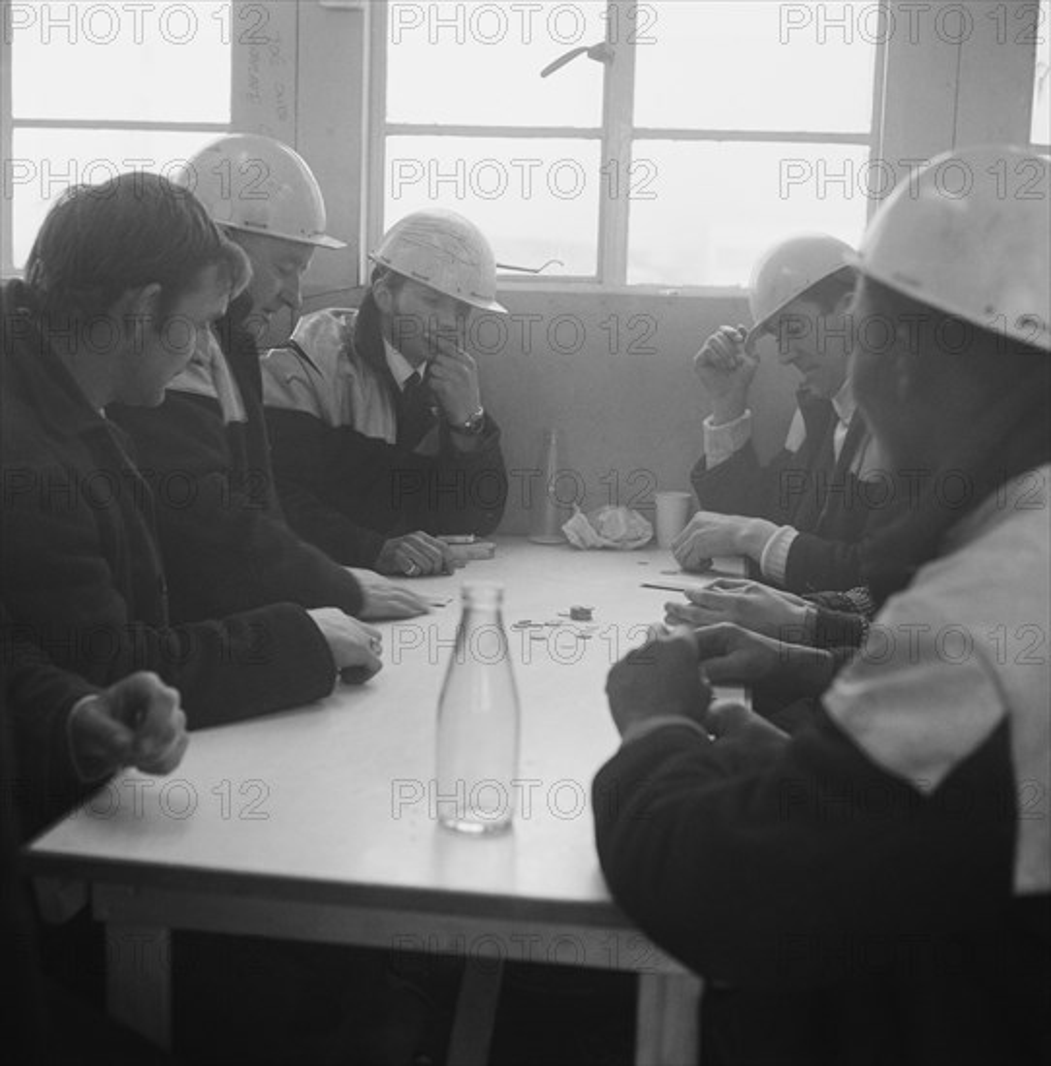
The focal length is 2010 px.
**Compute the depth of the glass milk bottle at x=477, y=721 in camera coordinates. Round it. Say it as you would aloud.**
two hundred six centimetres

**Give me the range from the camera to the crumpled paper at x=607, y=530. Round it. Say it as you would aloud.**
three hundred sixty-five centimetres

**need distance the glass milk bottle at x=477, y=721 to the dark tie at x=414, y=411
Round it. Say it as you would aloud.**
one hundred sixty-one centimetres

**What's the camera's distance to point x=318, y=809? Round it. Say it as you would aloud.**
two hundred two centimetres

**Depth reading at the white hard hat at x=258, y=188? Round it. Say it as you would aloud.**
three hundred twenty-nine centimetres

